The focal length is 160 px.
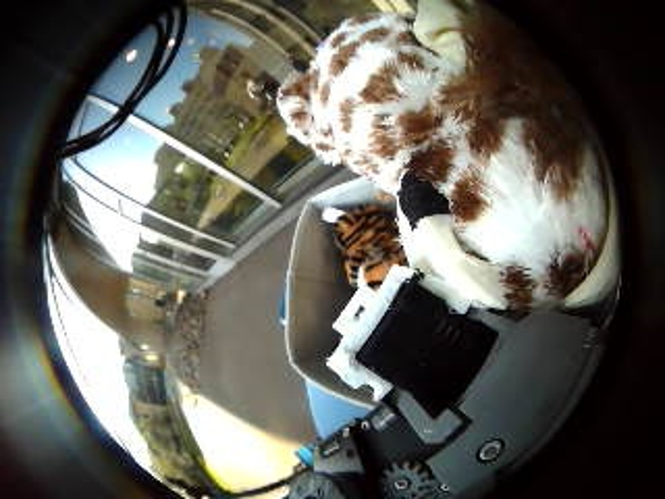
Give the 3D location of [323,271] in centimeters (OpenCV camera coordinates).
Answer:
(-1.1, 4.1, 24.0)

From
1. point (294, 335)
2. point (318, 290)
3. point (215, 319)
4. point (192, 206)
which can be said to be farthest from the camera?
point (215, 319)

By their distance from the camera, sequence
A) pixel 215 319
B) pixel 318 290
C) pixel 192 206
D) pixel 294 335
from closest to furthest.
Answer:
pixel 294 335, pixel 318 290, pixel 192 206, pixel 215 319

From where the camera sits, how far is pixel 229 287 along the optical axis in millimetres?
2345

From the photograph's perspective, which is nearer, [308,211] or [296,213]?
[308,211]

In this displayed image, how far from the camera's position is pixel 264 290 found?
68.21 inches

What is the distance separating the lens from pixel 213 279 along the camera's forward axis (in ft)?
8.96

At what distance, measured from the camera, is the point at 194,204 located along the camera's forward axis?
144.1cm

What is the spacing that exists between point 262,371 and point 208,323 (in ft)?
7.27

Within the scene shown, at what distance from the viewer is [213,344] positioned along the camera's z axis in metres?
2.22

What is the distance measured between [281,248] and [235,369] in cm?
186.7

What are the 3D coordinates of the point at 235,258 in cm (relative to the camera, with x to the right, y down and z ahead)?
(-148.5, 22.0, 225.2)

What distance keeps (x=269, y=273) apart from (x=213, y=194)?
1106 millimetres

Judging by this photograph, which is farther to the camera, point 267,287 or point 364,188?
point 267,287

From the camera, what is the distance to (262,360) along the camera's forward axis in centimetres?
138.7

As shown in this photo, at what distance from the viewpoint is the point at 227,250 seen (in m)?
2.28

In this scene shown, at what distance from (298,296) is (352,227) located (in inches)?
4.43

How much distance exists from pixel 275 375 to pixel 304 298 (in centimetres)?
168.3

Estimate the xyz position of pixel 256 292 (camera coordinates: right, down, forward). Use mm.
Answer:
(-919, 591, 1819)

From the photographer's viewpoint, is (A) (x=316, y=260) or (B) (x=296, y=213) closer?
(A) (x=316, y=260)

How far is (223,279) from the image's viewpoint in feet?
8.68

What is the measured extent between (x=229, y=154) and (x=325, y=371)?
5.379ft

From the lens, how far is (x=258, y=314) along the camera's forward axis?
5.437ft
